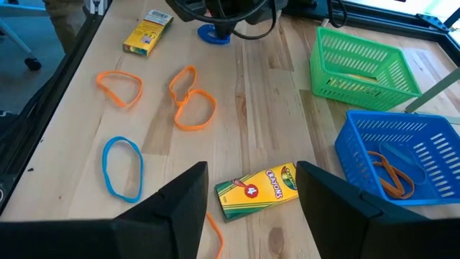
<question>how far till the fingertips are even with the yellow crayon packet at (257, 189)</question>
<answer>Roughly 11.3 cm.</answer>
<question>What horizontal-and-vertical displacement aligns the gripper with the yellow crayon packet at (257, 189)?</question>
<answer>1.4 cm to the right and 9.1 cm down, then it's aligned.</answer>
